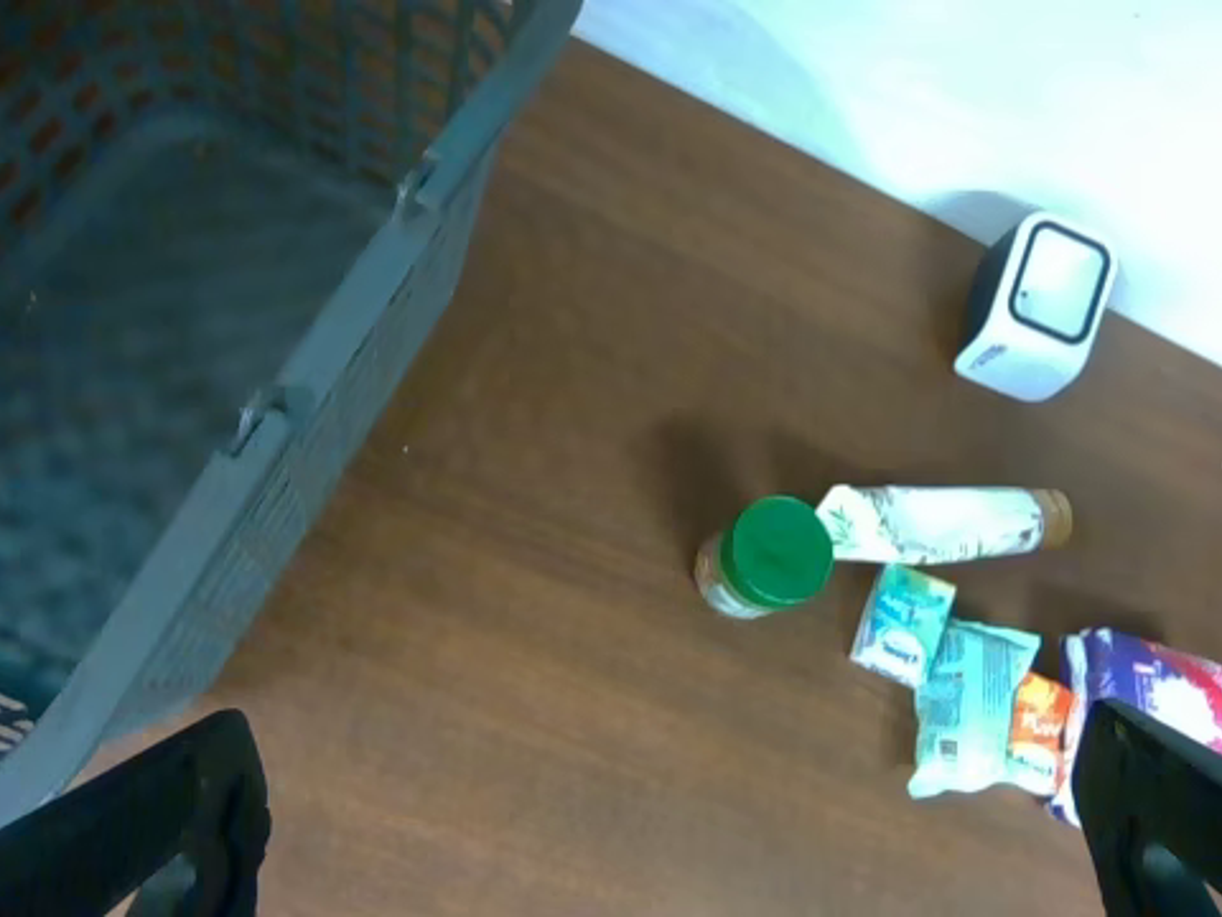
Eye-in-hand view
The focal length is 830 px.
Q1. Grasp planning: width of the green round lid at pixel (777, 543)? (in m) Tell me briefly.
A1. 0.068 meters, roughly.

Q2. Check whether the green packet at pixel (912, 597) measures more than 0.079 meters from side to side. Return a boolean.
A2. false

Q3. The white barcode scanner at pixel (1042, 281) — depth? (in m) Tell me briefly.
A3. Roughly 0.643 meters.

